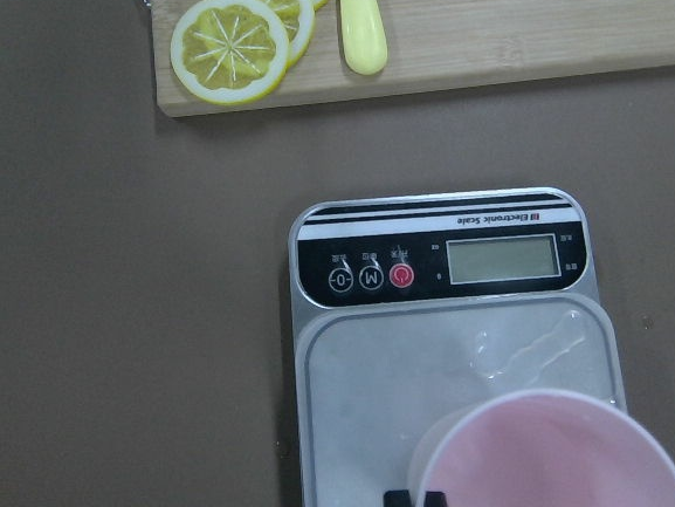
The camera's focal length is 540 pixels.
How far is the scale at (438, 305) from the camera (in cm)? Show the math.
Physical size ≈ 14.2 cm
Edge pixels: (295, 359), (613, 336)
Apparent size = √((613 − 295)² + (359 − 336)²) = 319 px
Depth = focal length × physical size ÷ apparent size = 540 × 14.2 ÷ 319 = 24.0 cm
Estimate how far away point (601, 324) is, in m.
0.246
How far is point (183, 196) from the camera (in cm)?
28.3
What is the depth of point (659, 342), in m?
0.284
